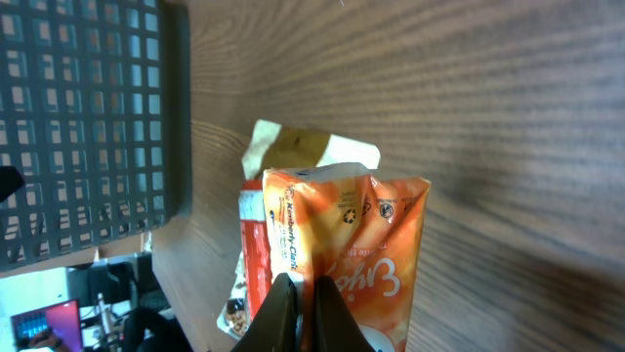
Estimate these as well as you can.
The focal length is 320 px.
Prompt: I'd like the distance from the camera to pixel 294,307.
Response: About 8.4 cm from the camera.

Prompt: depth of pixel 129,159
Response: Estimated at 42.1 cm.

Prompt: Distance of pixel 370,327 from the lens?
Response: The depth is 10.4 cm.

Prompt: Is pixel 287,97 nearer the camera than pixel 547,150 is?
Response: no

